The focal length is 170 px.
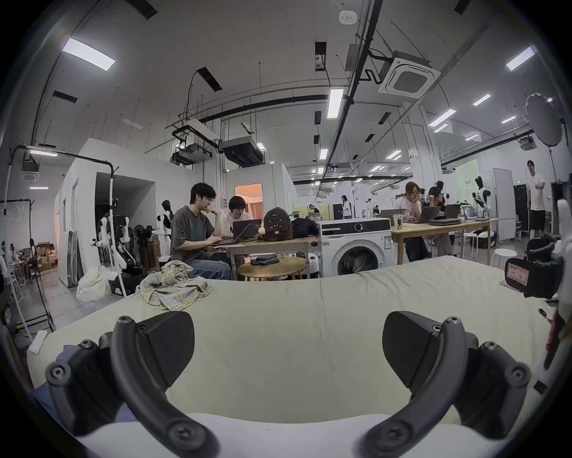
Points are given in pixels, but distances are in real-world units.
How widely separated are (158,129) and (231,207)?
224.36 inches

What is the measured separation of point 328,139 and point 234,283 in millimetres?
8159

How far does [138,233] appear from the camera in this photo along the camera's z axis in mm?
3332

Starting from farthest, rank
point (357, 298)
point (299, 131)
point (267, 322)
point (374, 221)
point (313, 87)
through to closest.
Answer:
point (299, 131) → point (313, 87) → point (374, 221) → point (357, 298) → point (267, 322)

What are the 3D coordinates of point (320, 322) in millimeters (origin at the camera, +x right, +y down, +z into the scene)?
(107, 289, 471)

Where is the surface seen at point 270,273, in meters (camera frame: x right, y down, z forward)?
(-0.145, 0.402, 1.507)

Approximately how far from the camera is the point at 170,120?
421.4cm

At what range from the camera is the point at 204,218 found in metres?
1.616

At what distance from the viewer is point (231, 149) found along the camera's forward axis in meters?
4.832

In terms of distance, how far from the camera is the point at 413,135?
4.626 m

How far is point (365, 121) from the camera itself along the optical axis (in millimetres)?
6086

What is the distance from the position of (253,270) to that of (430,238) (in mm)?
2459

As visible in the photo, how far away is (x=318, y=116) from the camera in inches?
232.65

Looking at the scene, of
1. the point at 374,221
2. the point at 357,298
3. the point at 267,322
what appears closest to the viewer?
the point at 267,322

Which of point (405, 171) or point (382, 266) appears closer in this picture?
point (382, 266)

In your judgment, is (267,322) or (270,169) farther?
(270,169)

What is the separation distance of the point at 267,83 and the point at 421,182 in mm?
6026

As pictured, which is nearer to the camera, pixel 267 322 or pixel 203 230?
pixel 267 322

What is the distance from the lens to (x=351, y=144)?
25.121 feet

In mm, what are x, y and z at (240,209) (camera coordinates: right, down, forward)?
(-559, -248, 2017)

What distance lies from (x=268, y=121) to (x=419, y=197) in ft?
20.667

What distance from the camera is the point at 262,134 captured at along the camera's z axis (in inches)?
260.72

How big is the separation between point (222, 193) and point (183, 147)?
7.510 feet
